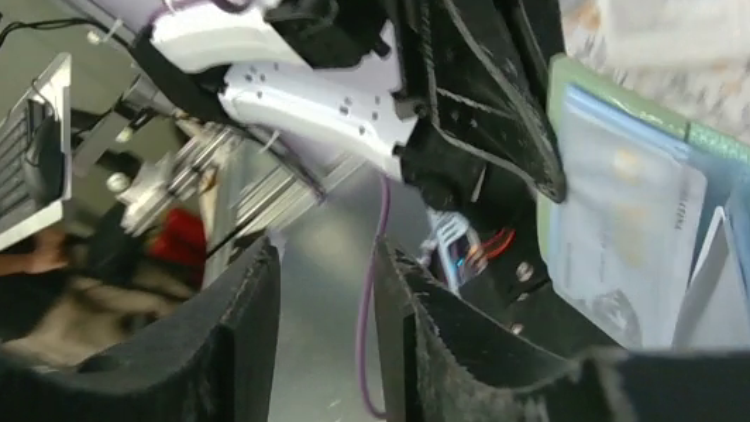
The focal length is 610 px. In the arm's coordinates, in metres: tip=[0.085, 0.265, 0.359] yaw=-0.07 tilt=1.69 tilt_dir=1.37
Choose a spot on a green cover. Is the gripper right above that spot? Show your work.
Green cover: at (571, 72)
Where the gripper would land: below the image
Gap right in the image ≈ 0.058 m
Gap up in the image ≈ 0.078 m
Image right, in the arm's axes = (cos(yaw), sin(yaw)) = (cos(-0.07), sin(-0.07)) = (0.998, -0.070)
Image up, in the arm's axes = (-sin(yaw), cos(yaw)) = (0.070, 0.998)
Move = gap right · image right + gap up · image up = 0.058 · (0.998, -0.070) + 0.078 · (0.070, 0.998) = (0.063, 0.074) m
Target = tip + move = (0.085, 0.265) + (0.063, 0.074) = (0.148, 0.339) m
Length of the move = √(0.063² + 0.074²) = 0.097 m
Lined up (within 0.02 m)? 0.097 ≥ 0.02, so no
